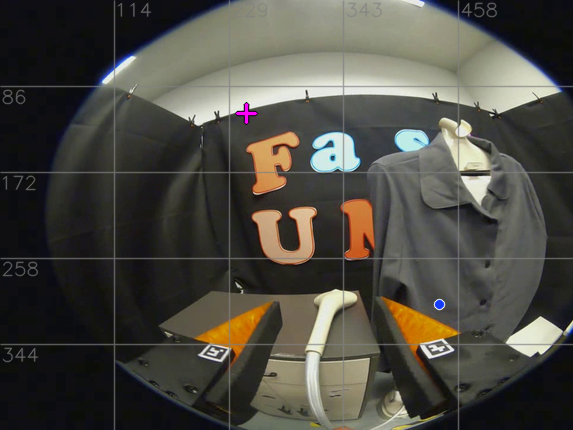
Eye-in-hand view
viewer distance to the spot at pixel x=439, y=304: 21.1 centimetres
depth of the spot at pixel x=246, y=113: 96.9 centimetres
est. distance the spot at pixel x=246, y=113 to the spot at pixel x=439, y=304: 125.8 centimetres
